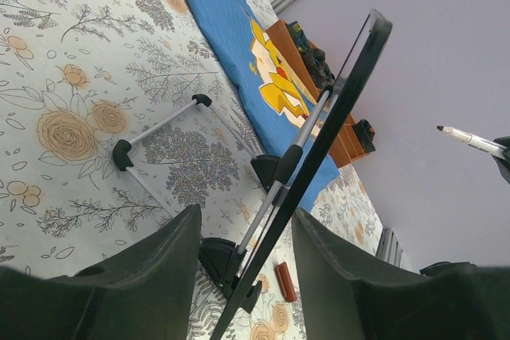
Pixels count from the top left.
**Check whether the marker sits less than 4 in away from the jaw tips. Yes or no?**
No.

